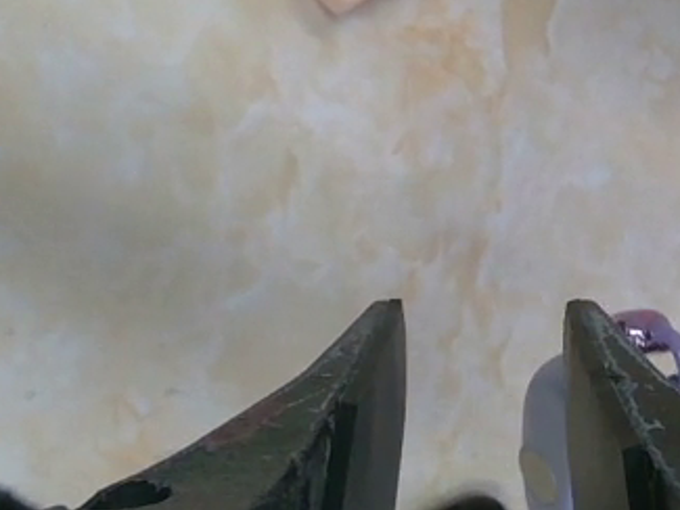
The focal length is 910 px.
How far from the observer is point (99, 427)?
1.096 feet

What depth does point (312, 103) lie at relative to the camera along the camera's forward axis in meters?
0.343

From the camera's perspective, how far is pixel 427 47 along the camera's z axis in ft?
1.173

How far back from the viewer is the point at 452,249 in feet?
1.245

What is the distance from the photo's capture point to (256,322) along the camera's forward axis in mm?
351

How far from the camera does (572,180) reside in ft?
1.308

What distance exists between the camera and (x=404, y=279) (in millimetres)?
373

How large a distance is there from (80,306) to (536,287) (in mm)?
190

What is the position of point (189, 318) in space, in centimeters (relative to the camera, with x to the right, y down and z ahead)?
(-5.2, 2.2, 34.0)

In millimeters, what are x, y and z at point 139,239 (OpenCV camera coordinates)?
(-67, -6, 327)

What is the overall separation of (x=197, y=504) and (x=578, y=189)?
13.80 inches

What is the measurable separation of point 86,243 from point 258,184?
0.200ft

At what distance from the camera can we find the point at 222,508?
0.073 m

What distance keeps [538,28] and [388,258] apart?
0.118m

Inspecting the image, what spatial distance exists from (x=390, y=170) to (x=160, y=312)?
0.101m

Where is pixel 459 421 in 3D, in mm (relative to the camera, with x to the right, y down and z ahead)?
(53, 72, 397)

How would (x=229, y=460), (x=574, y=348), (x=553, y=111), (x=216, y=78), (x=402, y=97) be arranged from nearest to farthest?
(x=229, y=460) → (x=574, y=348) → (x=216, y=78) → (x=402, y=97) → (x=553, y=111)

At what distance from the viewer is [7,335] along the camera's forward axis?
0.317 metres

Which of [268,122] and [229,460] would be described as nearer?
[229,460]

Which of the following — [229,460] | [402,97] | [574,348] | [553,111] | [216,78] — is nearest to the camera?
[229,460]

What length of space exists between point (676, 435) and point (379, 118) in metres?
0.277

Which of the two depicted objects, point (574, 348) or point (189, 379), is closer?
point (574, 348)

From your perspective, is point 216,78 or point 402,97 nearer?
point 216,78
